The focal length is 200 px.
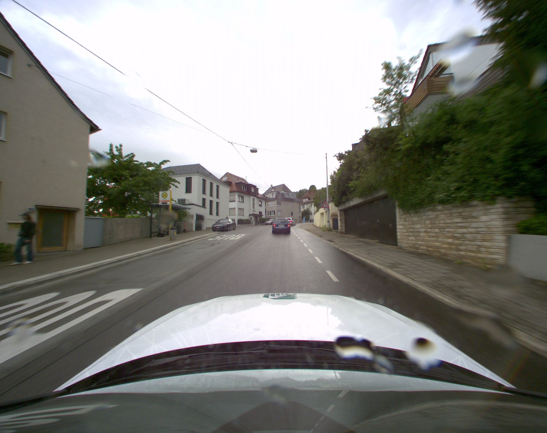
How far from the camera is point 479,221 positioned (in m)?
5.43

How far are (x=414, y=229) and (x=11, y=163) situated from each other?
1719 centimetres

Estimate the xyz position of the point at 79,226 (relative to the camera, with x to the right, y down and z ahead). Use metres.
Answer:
(-10.50, 0.59, 10.85)

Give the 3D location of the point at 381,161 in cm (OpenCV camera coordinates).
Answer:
(480, -245, 948)

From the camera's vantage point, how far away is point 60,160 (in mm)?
10277

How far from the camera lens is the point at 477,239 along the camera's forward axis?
216 inches

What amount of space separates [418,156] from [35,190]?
1692 centimetres

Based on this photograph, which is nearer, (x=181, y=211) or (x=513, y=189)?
(x=513, y=189)

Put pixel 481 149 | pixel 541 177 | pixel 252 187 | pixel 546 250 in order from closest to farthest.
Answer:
1. pixel 546 250
2. pixel 541 177
3. pixel 481 149
4. pixel 252 187

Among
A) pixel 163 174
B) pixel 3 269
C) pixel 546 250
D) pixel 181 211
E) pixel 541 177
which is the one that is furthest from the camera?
pixel 181 211

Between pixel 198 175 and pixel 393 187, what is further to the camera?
pixel 198 175

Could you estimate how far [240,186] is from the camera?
1948 inches

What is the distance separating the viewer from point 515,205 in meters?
4.97

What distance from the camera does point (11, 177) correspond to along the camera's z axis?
29.1 ft

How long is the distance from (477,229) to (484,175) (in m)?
1.43

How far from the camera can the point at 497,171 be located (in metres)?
4.78

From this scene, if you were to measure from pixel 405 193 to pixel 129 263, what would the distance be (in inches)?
438

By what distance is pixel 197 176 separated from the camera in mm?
29421

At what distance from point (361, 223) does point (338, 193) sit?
9.88ft

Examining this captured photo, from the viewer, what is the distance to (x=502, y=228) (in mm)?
4946

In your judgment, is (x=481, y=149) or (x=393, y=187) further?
(x=393, y=187)

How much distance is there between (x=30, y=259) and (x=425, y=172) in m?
15.2

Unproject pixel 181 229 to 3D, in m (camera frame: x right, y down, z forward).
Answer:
(-10.25, 1.44, 21.83)
